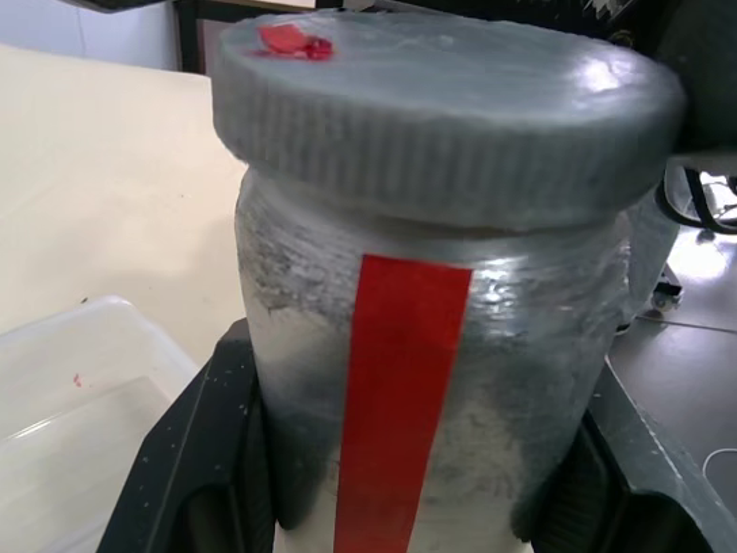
Straight-line distance, the surface at column 480, row 494 to the box at column 45, row 439?
[A] 0.16 metres [B] 0.11 metres [C] 0.22 metres
[C] 0.22 metres
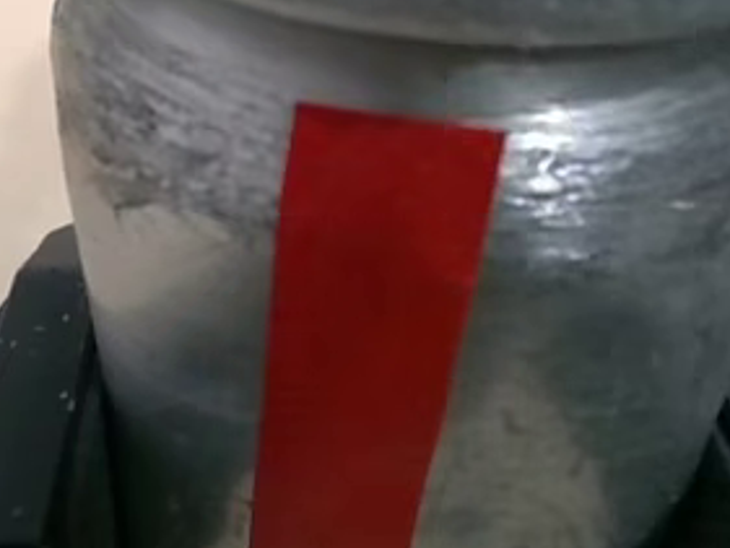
Straight-line distance, the surface at column 616, row 507 to the surface at column 666, row 531? No need to be exact.
0.01 metres
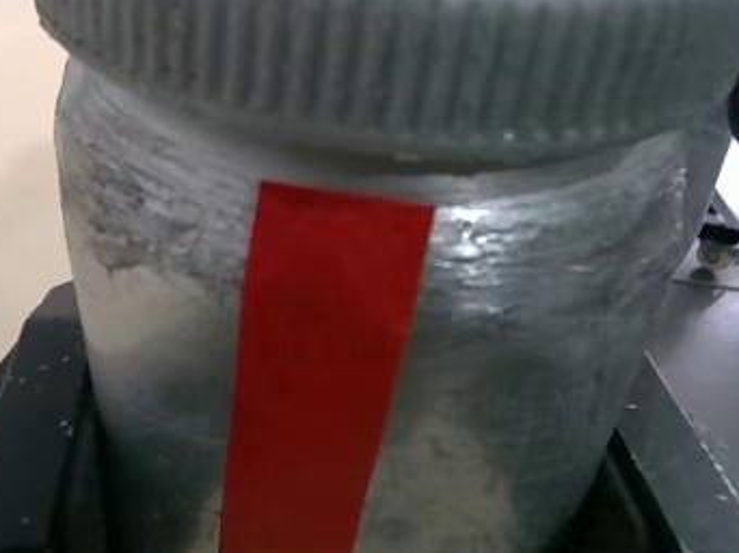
Straight-line distance, the surface at column 152, row 551 to the surface at column 232, row 158?
[A] 0.03 metres [B] 0.02 metres
[A] 0.03 metres
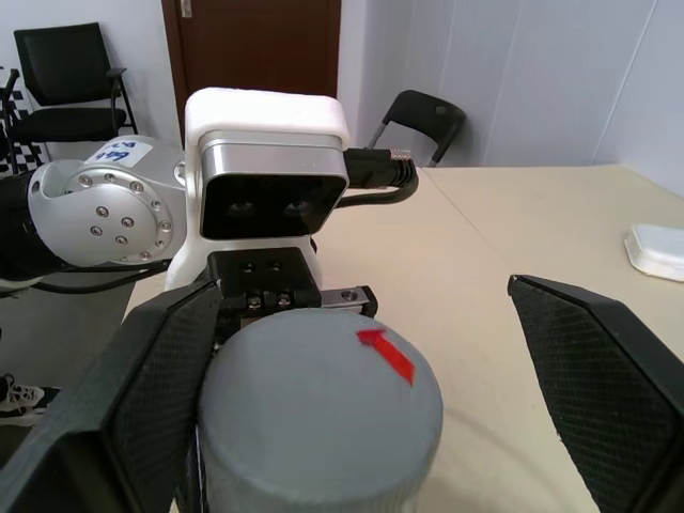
Straight-line distance, the surface at column 296, row 295 to the surface at column 255, row 141?
[A] 0.12 metres [B] 0.06 metres
[B] 0.06 metres
